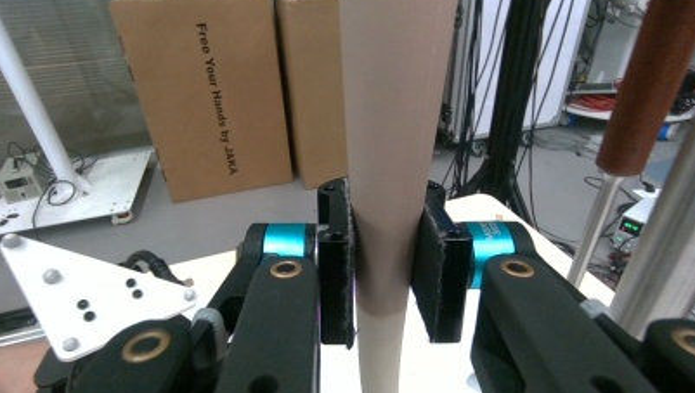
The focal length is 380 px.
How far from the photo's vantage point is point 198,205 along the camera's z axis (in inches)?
72.89

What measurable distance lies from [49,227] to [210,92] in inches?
39.74

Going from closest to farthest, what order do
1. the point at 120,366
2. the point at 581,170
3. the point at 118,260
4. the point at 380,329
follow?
the point at 120,366, the point at 380,329, the point at 118,260, the point at 581,170

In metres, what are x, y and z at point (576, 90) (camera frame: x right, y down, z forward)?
(1.507, -0.698, 2.496)

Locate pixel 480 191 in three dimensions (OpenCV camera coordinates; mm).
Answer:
(514, -20, 1467)

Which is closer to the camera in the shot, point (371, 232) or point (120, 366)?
point (120, 366)

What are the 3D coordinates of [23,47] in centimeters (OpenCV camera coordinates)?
(-177.8, -81.7, 201.2)

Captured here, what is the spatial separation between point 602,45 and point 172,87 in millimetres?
2662

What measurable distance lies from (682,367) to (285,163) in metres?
1.961

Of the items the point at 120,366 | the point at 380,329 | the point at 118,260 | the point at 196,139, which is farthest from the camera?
the point at 196,139

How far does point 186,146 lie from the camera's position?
1.760 meters

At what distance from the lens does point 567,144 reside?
232.8 centimetres

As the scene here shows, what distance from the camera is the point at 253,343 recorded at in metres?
0.052

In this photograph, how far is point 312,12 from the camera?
157.9 centimetres

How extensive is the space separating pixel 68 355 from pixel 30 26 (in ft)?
8.570

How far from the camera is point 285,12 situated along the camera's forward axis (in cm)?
156.0

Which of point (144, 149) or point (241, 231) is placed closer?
point (241, 231)

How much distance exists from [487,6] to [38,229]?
2150mm

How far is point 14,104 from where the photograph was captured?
208.2 cm

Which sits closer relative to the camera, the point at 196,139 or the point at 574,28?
the point at 196,139

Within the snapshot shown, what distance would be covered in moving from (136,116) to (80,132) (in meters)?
0.340

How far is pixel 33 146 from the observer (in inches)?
84.70

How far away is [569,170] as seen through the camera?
206.1 cm
